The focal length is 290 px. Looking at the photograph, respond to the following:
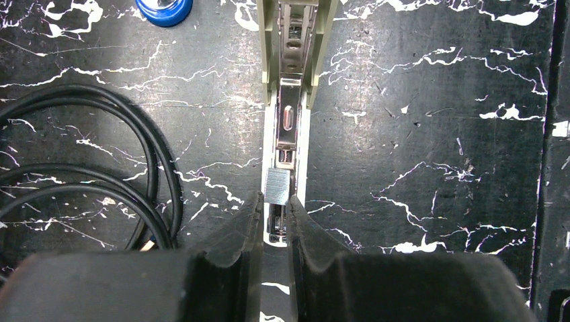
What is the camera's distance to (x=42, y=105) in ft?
0.656

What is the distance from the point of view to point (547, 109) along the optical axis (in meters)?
0.198

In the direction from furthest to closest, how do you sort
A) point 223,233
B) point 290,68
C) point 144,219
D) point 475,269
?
point 144,219
point 290,68
point 223,233
point 475,269

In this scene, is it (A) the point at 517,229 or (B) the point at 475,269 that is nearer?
(B) the point at 475,269

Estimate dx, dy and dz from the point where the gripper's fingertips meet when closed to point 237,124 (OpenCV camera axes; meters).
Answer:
(-0.027, -0.045, 0.052)

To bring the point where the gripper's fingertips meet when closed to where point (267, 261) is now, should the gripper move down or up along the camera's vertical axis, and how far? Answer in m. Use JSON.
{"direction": "down", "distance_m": 0.052}

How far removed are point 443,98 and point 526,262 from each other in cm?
13.2

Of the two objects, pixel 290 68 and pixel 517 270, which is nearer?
pixel 290 68

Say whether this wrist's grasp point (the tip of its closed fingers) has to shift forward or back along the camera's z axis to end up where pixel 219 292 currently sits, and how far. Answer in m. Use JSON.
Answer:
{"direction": "back", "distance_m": 0.100}

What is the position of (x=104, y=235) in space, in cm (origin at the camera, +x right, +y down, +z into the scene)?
(-12.7, 5.2, 20.8)

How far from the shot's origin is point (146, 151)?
0.653ft

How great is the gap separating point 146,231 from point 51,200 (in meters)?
0.074

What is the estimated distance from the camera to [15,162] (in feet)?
0.677

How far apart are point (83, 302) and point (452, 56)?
23.4cm

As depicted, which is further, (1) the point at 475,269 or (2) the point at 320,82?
(2) the point at 320,82

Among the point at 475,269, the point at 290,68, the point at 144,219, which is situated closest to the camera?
the point at 475,269

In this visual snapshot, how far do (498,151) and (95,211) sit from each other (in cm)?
28.9

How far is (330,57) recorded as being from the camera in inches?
7.79

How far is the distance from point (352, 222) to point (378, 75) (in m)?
0.103

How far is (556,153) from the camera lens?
201 mm

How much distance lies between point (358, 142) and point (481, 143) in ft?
0.281

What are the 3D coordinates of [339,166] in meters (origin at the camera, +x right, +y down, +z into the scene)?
(0.042, 0.002, 0.202)

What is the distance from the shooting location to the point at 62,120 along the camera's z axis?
0.669 feet

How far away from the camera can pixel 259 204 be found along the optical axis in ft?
0.412

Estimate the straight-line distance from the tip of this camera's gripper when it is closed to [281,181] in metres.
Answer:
0.015

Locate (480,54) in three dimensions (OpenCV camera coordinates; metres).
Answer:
(0.137, -0.075, 0.196)

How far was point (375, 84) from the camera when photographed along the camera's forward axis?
19.8 cm
